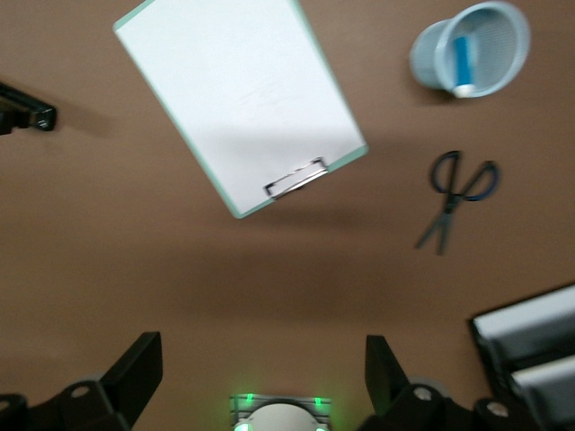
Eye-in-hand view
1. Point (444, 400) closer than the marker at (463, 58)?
yes
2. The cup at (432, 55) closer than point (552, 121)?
yes
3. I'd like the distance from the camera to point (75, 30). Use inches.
Maybe 17.9 in.
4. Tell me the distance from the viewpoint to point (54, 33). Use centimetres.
About 45.7 cm from the camera.
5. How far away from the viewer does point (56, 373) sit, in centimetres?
The depth is 67.0 cm.
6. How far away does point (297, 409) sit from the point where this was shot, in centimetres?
66.3 cm, roughly.
